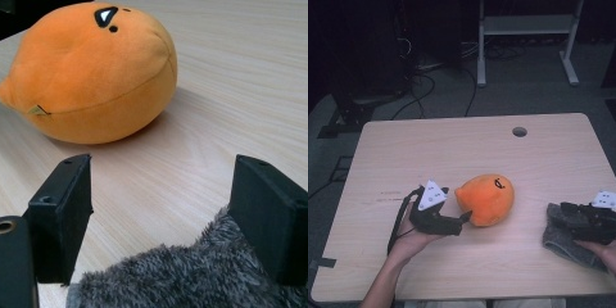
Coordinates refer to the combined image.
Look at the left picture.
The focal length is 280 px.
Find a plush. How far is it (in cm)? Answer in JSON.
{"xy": [95, 77], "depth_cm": 19.4}
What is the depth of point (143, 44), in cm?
19.4
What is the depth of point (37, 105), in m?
0.21
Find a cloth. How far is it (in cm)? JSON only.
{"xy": [184, 275], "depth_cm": 13.1}
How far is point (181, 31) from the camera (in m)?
0.42
